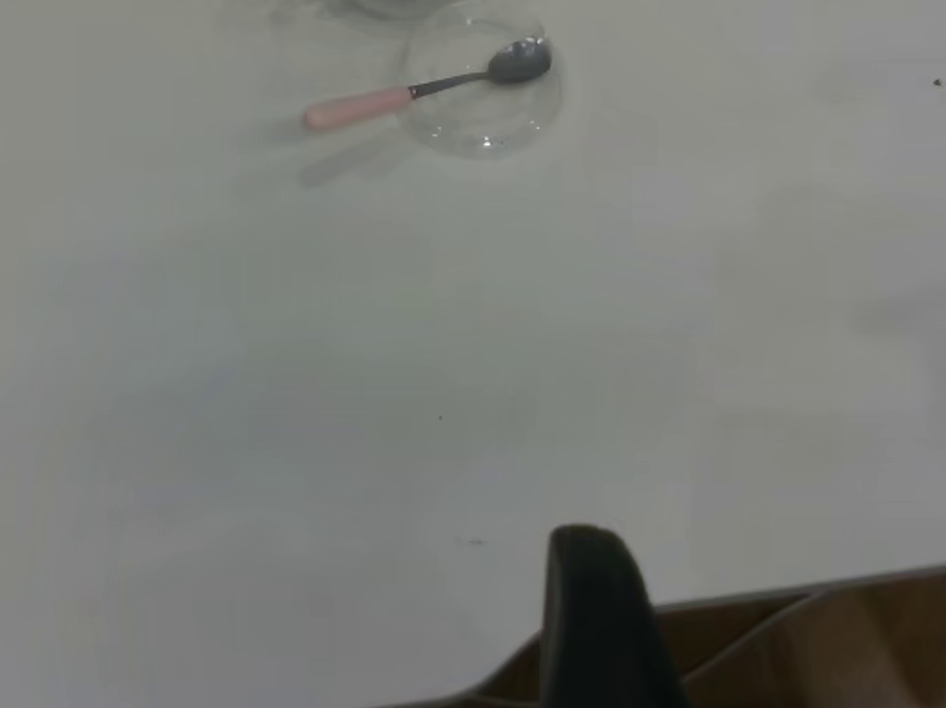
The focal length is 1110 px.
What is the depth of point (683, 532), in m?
0.470
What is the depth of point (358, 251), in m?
0.532
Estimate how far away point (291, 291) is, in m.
0.524
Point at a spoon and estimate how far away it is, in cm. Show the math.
Location: (523, 60)
Edges: (310, 128), (550, 52)
Apparent size = √((550 − 310)² + (128 − 52)²) = 252 px
Actual size ≈ 13.0 cm
Distance from the camera = focal length × actual size / apparent size = 1110 × 13.0 / 252 = 57.3 cm
